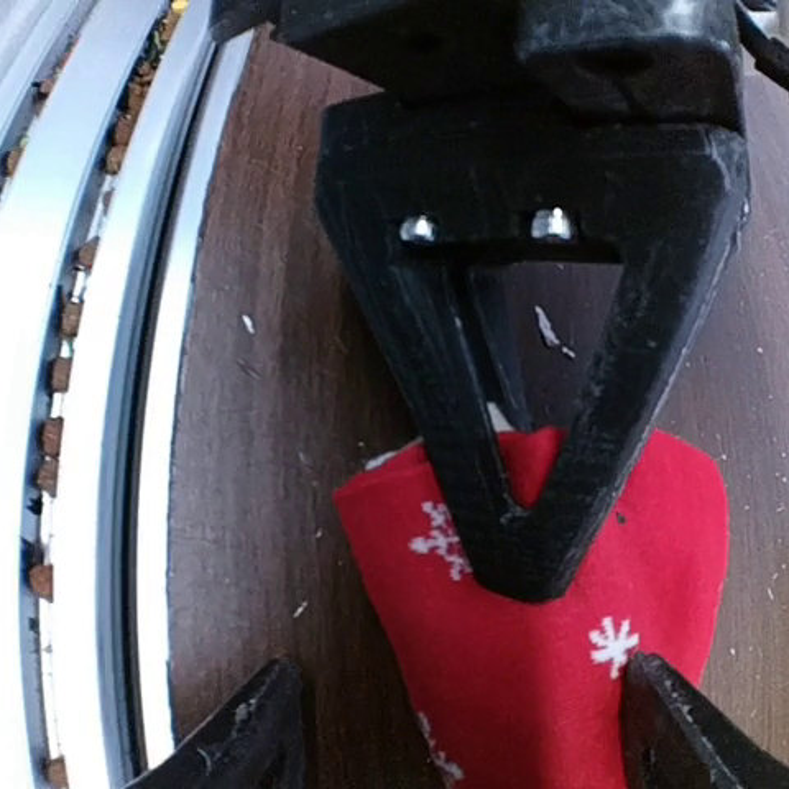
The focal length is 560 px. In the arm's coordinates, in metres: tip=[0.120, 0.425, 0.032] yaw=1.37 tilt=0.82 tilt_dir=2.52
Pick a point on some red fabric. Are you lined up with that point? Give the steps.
Red fabric: at (515, 682)
Going straight down, the gripper lands at: (463, 690)
Error right in the picture ≈ 0.005 m
Error up in the picture ≈ 0.002 m
Picture right, in the arm's axes = (cos(yaw), sin(yaw)) = (cos(1.37), sin(1.37)) = (0.199, 0.980)
Picture up, in the arm's axes = (-sin(yaw), cos(yaw)) = (-0.980, 0.199)
Move = error right × picture right + error up × picture up = 0.005 × (0.199, 0.980) + 0.002 × (-0.980, 0.199) = (-0.001, 0.005) m
New position = tip + move = (0.120, 0.425) + (-0.001, 0.005) = (0.119, 0.430) m
Length of the move = √((-0.001)² + 0.005²) = 0.005 m
Lined up (within 0.02 m)? 0.005 < 0.02, so yes
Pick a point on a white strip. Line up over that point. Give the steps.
White strip: at (175, 296)
Going straight down, the gripper lands at: (463, 690)
Error right in the picture ≈ -0.060 m
Error up in the picture ≈ 0.081 m
Picture right, in the arm's axes = (cos(yaw), sin(yaw)) = (cos(1.37), sin(1.37)) = (0.199, 0.980)
Picture up, in the arm's axes = (-sin(yaw), cos(yaw)) = (-0.980, 0.199)
Move = error right × picture right + error up × picture up = -0.060 × (0.199, 0.980) + 0.081 × (-0.980, 0.199) = (-0.091, -0.043) m
New position = tip + move = (0.120, 0.425) + (-0.091, -0.043) = (0.029, 0.382) m
Length of the move = √((-0.091)² + (-0.043)²) = 0.101 m
Already lined up (within 0.02 m)? 0.101 ≥ 0.02, so no
